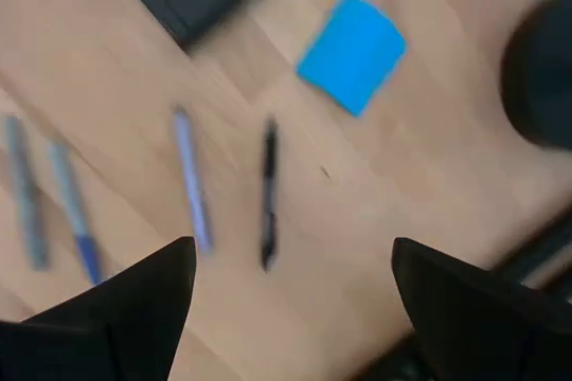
To align with the gripper, the blue pen located at (86, 243) must be shifted in the image frame to the right.
The black pen located at (270, 138) is the target; the vertical direction the blue pen located at (86, 243) needs to travel in the image is up.
In the image, the sideways direction toward the grey pen located at (14, 133) for the gripper is left.
To reach the black pen located at (270, 138), the blue pen located at (86, 243) would have to move horizontally in the image, toward the right.
Toward the grey pen located at (14, 133), the blue pen located at (86, 243) must move in the image in this vertical direction: up.
